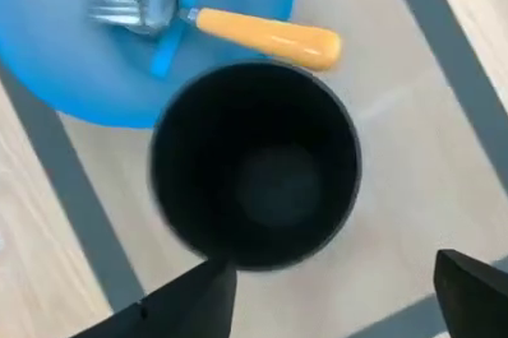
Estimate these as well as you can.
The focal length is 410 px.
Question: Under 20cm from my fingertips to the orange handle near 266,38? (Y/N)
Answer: Y

